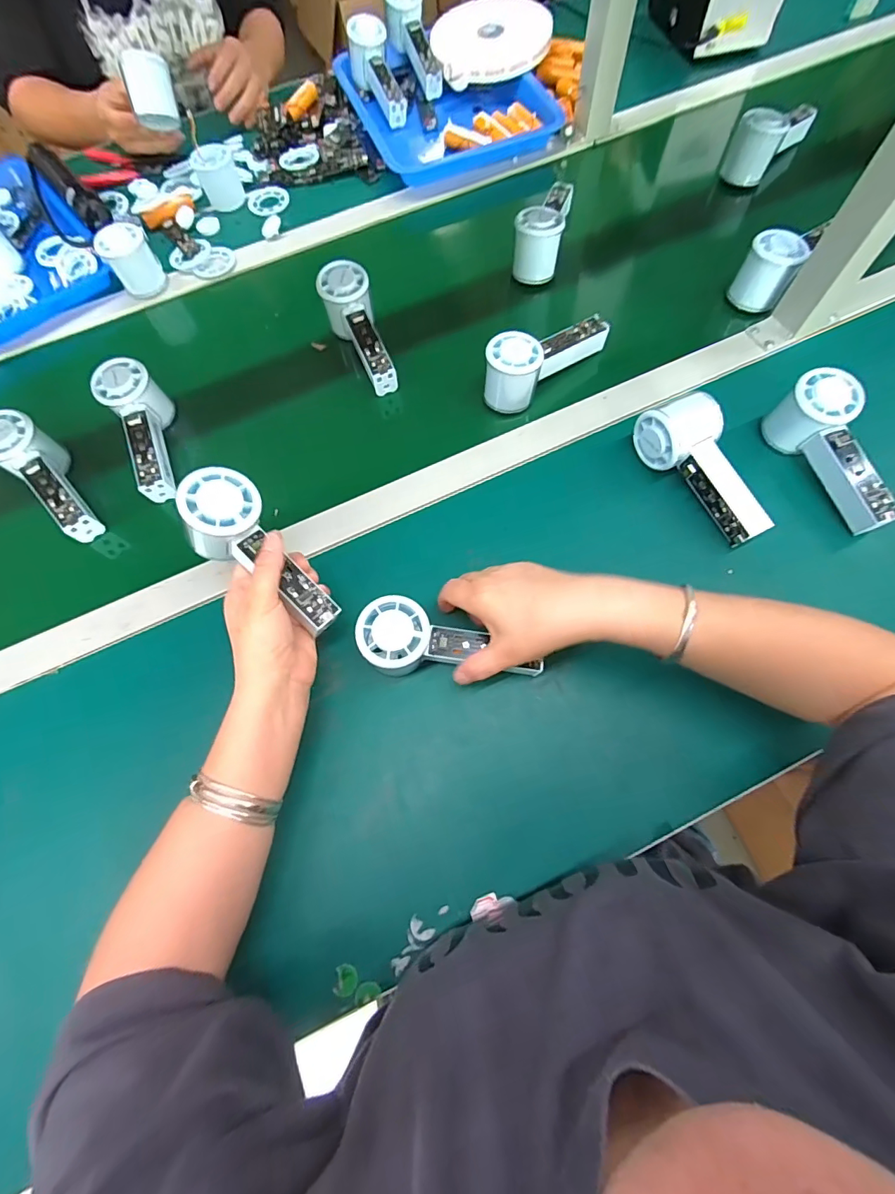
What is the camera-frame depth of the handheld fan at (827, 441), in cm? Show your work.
Edge pixels: (780, 402), (894, 521)
True span parallel to the image plane ≈ 15.7 cm
Apparent span = √((894 - 780)² + (521 - 402)²) = 165 px
Focal length ≈ 460 px
Distance from the camera = focal length × true span / apparent span = 460 × 15.7 / 165 = 43.8 cm
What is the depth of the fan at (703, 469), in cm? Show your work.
Edge pixels: (667, 403), (734, 547)
True span parallel to the image plane ≈ 15.1 cm
Apparent span = √((734 - 667)² + (547 - 403)²) = 159 px
Distance from the camera = focal length × true span / apparent span = 460 × 15.1 / 159 = 43.7 cm
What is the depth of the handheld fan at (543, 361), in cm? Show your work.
Edge pixels: (484, 403), (597, 315)
True span parallel to the image plane ≈ 15.6 cm
Apparent span = √((597 - 484)² + (403 - 315)²) = 143 px
Distance from the camera = focal length × true span / apparent span = 460 × 15.6 / 143 = 50.2 cm
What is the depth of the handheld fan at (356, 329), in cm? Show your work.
Edge pixels: (334, 260), (380, 397)
True span parallel to the image plane ≈ 16.6 cm
Apparent span = √((380 - 334)² + (397 - 260)²) = 145 px
Distance from the camera = focal length × true span / apparent span = 460 × 16.6 / 145 = 52.7 cm
